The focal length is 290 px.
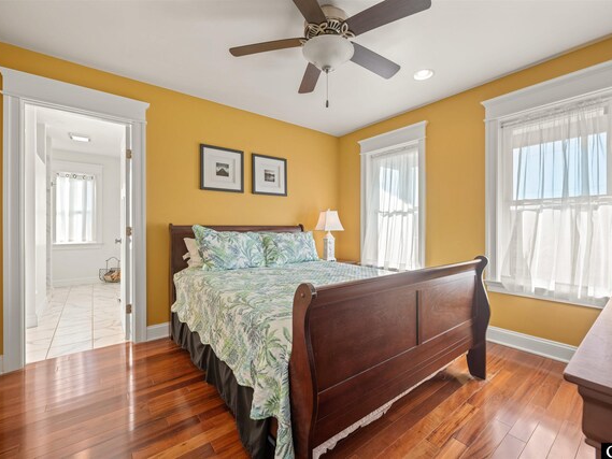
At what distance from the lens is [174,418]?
171cm

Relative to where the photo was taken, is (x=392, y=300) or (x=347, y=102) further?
(x=347, y=102)

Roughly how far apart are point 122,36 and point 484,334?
353 centimetres

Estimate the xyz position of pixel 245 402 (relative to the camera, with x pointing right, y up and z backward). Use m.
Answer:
(-0.31, -0.88, -1.47)

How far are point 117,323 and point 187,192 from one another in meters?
1.74

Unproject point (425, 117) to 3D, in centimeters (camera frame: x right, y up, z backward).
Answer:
(139, 130, -333)

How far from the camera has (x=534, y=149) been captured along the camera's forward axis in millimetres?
2524

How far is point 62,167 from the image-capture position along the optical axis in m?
5.34

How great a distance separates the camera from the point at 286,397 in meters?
1.22

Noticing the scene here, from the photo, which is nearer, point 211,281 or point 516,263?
point 211,281

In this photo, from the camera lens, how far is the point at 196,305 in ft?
7.45

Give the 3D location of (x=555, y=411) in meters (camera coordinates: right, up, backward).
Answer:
(1.52, -1.11, -1.73)

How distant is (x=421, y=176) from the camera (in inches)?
133

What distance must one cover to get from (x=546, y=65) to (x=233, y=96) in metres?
2.93

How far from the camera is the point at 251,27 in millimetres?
2055

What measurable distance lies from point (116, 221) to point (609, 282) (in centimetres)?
722

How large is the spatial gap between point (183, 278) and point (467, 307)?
237 centimetres

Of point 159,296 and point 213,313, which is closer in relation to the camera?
point 213,313

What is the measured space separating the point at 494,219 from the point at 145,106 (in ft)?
11.7

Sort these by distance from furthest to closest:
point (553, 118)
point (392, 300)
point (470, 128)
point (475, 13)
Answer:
point (470, 128), point (553, 118), point (475, 13), point (392, 300)

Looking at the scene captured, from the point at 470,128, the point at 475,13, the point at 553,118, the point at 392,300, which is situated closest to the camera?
the point at 392,300

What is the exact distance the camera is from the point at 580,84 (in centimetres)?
225

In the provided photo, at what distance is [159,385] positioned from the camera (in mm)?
2080
